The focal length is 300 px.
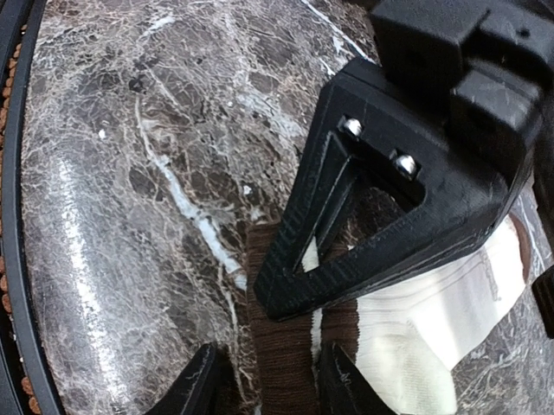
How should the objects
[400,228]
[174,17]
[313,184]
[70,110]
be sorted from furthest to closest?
[174,17]
[70,110]
[313,184]
[400,228]

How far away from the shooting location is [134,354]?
3.56 inches

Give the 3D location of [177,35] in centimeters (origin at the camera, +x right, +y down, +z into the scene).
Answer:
(-5.5, -10.4, 15.1)

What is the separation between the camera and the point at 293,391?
0.093 m

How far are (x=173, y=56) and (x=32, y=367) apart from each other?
16.3 cm

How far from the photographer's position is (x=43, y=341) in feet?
0.264

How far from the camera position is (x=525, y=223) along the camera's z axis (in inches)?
7.48

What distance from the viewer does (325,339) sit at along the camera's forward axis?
0.098 m

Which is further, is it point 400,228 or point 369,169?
point 369,169

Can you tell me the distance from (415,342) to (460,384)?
5.1cm

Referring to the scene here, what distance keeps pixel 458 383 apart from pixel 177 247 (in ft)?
0.533

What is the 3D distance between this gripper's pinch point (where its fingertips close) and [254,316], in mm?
17

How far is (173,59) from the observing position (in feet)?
0.469

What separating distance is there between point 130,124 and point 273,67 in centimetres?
8.9

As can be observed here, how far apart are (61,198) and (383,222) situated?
0.148 m

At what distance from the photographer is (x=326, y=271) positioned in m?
0.082

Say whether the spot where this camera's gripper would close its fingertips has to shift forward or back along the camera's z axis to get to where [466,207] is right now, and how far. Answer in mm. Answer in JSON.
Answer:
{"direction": "back", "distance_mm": 37}

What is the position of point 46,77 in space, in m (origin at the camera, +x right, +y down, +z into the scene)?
(-0.120, -0.070, 0.117)

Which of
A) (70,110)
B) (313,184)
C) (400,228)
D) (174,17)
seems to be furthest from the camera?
(174,17)

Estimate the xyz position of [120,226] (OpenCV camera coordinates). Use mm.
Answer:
(-58, 7, 106)

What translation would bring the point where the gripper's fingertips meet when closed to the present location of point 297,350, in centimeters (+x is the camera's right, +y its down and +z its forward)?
(1.0, -0.2, 0.2)

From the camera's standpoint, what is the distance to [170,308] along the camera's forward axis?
10.1 centimetres

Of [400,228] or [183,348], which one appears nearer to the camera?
[400,228]

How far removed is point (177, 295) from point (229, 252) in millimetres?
26

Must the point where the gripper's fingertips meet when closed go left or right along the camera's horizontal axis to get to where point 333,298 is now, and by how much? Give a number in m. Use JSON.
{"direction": "right", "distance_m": 0.018}

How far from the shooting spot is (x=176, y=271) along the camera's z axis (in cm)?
10.6

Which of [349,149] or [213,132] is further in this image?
[213,132]
